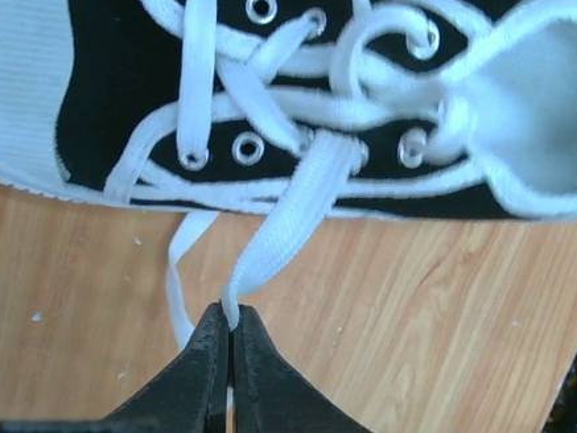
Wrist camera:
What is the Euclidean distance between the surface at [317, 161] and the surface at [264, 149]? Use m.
0.018m

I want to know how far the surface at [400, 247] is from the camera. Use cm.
24.3cm

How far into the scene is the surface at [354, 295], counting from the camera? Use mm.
240mm

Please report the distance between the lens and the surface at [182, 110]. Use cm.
15.3cm

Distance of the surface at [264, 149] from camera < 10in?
Yes

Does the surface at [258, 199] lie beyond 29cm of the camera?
No

